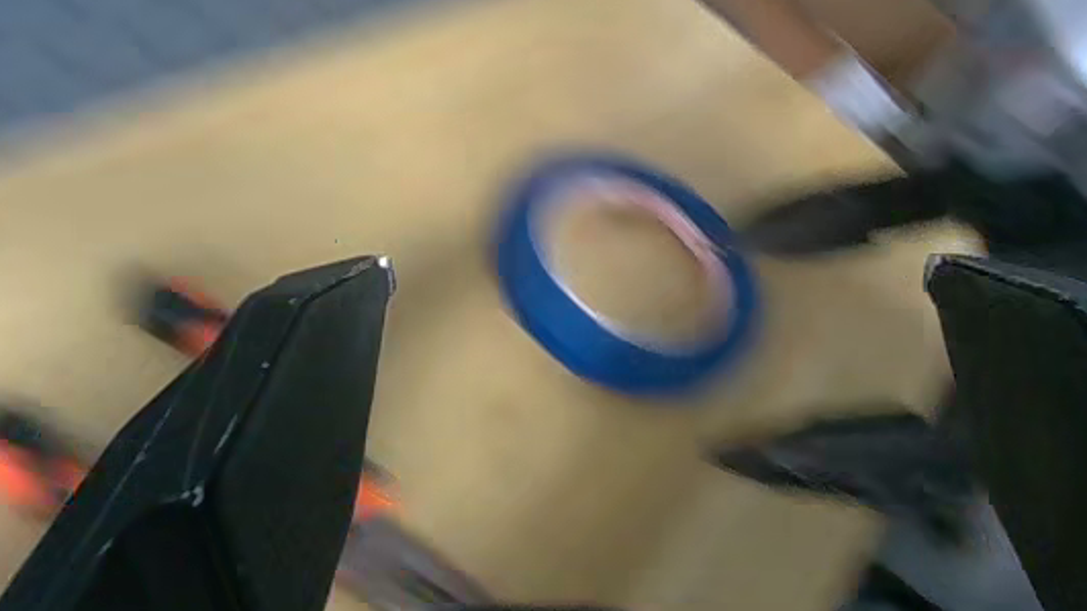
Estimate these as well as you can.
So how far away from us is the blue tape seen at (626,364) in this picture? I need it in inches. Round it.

11 inches.

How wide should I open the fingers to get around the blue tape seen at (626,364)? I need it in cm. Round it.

11 centimeters.

